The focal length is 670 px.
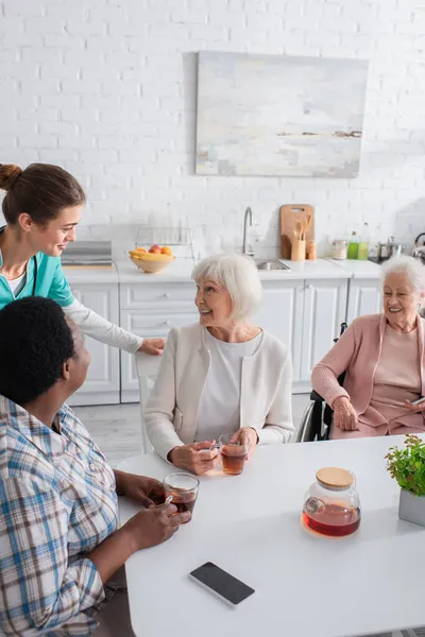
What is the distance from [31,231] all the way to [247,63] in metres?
2.49

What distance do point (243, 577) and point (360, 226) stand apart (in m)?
3.61

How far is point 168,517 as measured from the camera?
4.94 ft

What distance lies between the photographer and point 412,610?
1290 millimetres

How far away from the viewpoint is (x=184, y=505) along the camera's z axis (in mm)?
1570

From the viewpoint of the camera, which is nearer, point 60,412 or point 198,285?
point 60,412

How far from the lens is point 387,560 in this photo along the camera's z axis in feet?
4.73

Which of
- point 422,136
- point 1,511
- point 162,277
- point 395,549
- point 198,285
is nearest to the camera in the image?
point 1,511

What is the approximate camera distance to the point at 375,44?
14.3ft

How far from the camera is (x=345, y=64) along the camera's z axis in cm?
432

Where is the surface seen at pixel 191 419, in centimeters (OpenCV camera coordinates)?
(-6, 32, 209)

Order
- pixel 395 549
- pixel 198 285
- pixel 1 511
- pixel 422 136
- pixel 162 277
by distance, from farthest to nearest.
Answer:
1. pixel 422 136
2. pixel 162 277
3. pixel 198 285
4. pixel 395 549
5. pixel 1 511

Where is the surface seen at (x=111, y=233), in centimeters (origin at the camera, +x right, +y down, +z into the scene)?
(-65, -55, 430)

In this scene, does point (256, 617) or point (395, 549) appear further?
point (395, 549)

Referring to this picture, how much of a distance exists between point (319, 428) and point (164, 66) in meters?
2.59

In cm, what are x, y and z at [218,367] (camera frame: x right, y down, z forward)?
(2, 15, 211)

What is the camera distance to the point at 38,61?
3973 millimetres

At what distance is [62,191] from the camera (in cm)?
220

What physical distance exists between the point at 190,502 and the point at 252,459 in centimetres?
33

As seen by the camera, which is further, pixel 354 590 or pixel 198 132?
pixel 198 132

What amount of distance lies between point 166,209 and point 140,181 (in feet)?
0.80

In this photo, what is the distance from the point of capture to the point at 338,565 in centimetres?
142

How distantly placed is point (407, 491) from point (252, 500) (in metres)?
0.37
